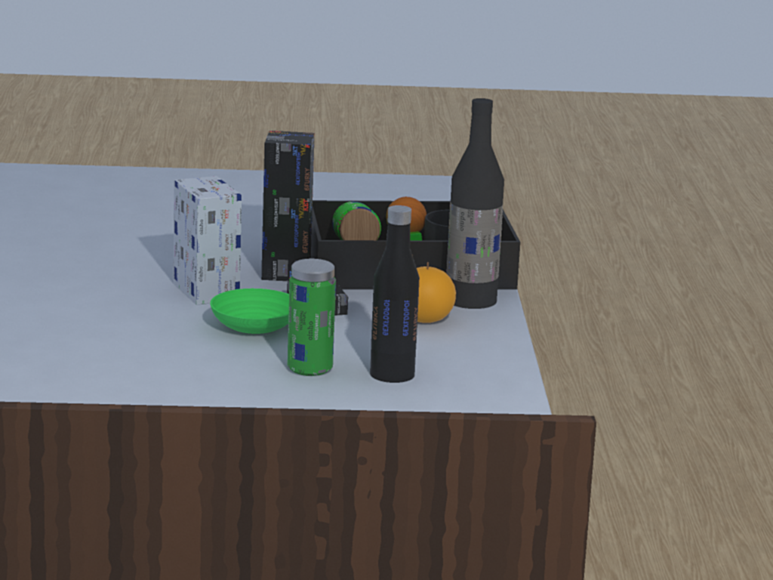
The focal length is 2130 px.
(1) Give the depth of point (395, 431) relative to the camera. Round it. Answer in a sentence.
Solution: Seen from the camera, point (395, 431) lies at a depth of 8 feet.
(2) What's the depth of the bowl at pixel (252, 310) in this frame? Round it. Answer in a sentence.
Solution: Relative to the camera, the bowl at pixel (252, 310) sits at a depth of 10 feet.
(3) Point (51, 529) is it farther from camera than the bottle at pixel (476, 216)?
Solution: No
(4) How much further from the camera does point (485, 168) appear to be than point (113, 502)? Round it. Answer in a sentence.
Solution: From the camera, point (485, 168) is more distant than point (113, 502) by 2 feet.
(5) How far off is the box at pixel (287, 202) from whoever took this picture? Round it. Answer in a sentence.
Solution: In this image, the depth of the box at pixel (287, 202) is roughly 10 feet.
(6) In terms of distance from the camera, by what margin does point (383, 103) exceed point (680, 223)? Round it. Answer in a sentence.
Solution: The depth gap between point (680, 223) and the farther point (383, 103) is 4 feet.
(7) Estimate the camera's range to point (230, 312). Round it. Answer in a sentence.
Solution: Seen from the camera, point (230, 312) lies at a depth of 10 feet.
